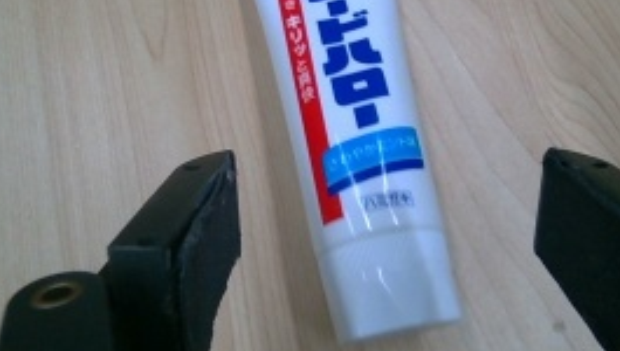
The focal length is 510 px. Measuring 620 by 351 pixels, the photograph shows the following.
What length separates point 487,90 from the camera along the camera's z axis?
0.637 ft

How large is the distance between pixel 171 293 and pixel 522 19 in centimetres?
19.1

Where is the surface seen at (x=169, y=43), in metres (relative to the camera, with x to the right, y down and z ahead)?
(-0.053, -0.051, 0.197)

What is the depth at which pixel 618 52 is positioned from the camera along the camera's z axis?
0.201m

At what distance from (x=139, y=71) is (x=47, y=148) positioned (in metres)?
0.041

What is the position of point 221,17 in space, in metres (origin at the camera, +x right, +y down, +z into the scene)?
(-0.035, -0.063, 0.201)

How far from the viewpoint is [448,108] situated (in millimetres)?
192

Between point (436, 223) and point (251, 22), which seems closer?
point (436, 223)

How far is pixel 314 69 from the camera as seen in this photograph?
16.2 cm

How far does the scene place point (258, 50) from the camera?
19.7 cm

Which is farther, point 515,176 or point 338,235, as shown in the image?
point 515,176

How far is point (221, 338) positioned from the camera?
166mm

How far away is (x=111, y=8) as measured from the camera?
20.1cm

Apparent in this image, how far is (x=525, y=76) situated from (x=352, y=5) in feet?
0.254

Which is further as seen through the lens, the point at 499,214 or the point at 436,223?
the point at 499,214

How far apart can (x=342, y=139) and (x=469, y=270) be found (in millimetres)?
67

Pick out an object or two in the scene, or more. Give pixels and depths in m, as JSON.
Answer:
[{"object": "toothpaste tube", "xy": [347, 118], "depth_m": 0.152}]

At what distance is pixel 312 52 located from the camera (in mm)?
166
